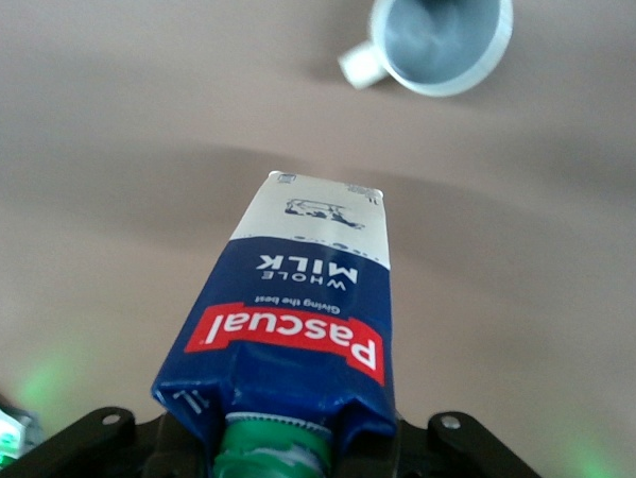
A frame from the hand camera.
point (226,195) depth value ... 0.419 meters
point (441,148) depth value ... 0.389 meters
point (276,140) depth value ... 0.392 meters
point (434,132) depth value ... 0.383 meters
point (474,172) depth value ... 0.397 meters
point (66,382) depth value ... 0.541 meters
